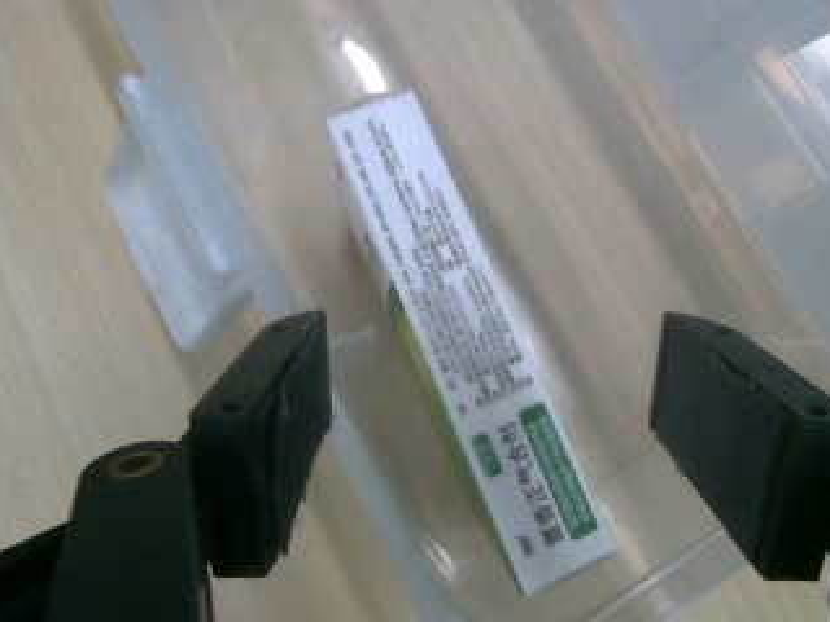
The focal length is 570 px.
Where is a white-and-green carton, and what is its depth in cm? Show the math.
Position in the image: (462, 333)
Edges: (358, 106), (572, 572)
Size in the image = sqrt((572 - 358)^2 + (572 - 106)^2) = 513 px
True size: about 13.8 cm
Distance = focal length * true size / size in the image = 570 * 13.8 / 513 = 15.3 cm
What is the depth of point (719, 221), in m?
0.273
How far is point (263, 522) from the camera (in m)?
0.071
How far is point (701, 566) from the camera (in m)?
0.246
